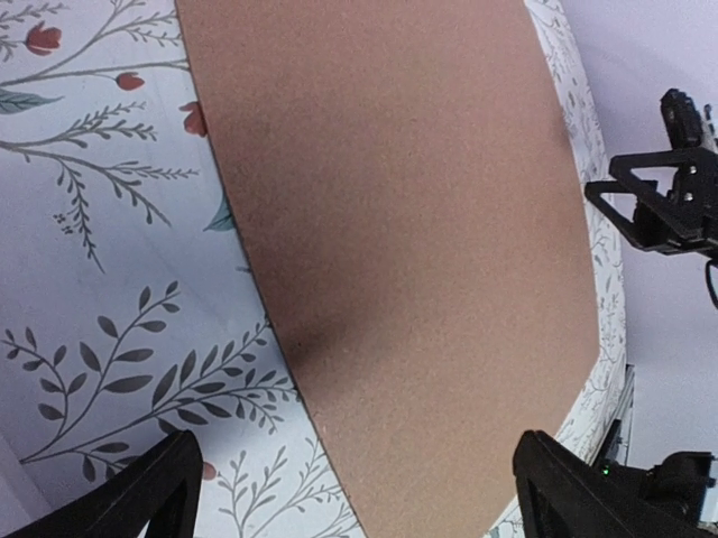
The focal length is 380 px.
Do you think point 461,335 or point 503,413 is closer to the camera?
Answer:
point 461,335
Do you think point 232,469 or point 379,297 is closer to the camera?
Answer:
point 232,469
Do you think point 588,52 or point 456,497 is closer to the camera?
Answer:
point 456,497
So how far away from us is point 470,146 in this picture (centimetres)? Just the number.
Answer:
18.5
